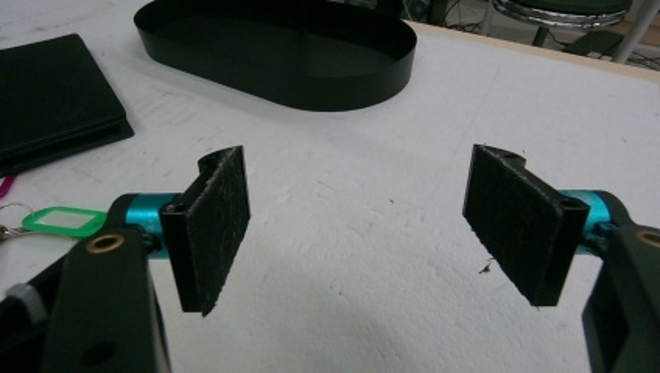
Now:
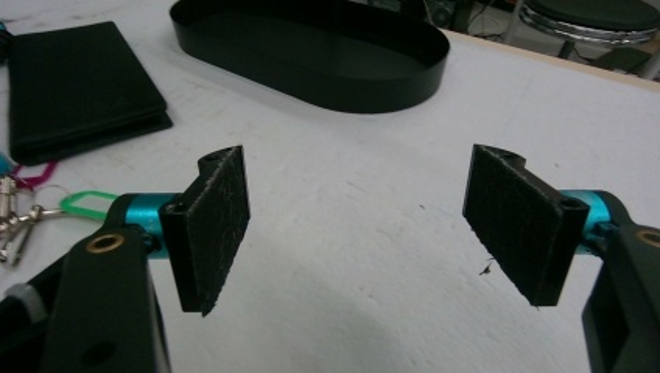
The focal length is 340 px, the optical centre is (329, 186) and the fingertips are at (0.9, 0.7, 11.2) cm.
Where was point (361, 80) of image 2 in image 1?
[328, 77]
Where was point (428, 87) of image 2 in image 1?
[398, 81]
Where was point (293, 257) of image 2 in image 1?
[263, 259]
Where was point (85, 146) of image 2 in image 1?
[42, 160]
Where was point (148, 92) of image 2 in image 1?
[107, 101]
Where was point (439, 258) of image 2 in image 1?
[408, 251]
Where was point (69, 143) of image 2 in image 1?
[24, 157]
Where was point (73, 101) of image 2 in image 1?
[32, 115]
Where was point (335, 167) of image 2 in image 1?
[305, 166]
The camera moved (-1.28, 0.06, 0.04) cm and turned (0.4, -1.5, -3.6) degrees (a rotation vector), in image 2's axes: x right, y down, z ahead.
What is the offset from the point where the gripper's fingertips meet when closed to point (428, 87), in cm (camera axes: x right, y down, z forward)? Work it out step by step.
In image 1: (398, 81)
Lens distortion: small, but the parallax is too slight for a reliable depth
Depth ≈ 27.0 cm
Right of the camera = (x − centre x) × depth ÷ focal length = (428 − 329) × 27.0 ÷ 340 = 7.9 cm
Down from the camera = (y − centre y) × depth ÷ focal length = (87 − 186) × 27.0 ÷ 340 = -7.9 cm
From the fingertips = (right, down, depth) − fingertips = (7.9, -7.9, 27.0) − (0.9, 0.7, 11.2) = (7.0, -8.6, 15.8) cm
Is that point where the fingertips would close? no
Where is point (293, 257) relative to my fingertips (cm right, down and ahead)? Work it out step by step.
In image 1: (263, 259)
Lens distortion: small
With the camera's turn undone = (263, 259) rotated by (-0.4, 1.5, 3.6) degrees = (268, 257)
Parallax in x = 268 − 293 = -25 px
Pixels from centre = 268 − 329 = -61 px
Depth = (focal length × move right − pixels from centre × move ahead) ÷ parallax = (340 × (-1.28) − (-61) × 0.04) ÷ (-25) = (-435.2 − (-2.44)) ÷ (-25) = -432.76 ÷ (-25) = 17.3 cm
Right of the camera = (x − centre x) × depth ÷ focal length = (293 − 329) × 17.3 ÷ 340 = -1.8 cm
Down from the camera = (y − centre y) × depth ÷ focal length = (257 − 186) × 17.3 ÷ 340 = 3.6 cm
From the fingertips = (right, down, depth) − fingertips = (-1.8, 3.6, 17.3) − (0.9, 0.7, 11.2) = (-2.7, 2.9, 6.1) cm
Is that point where the fingertips would close? no
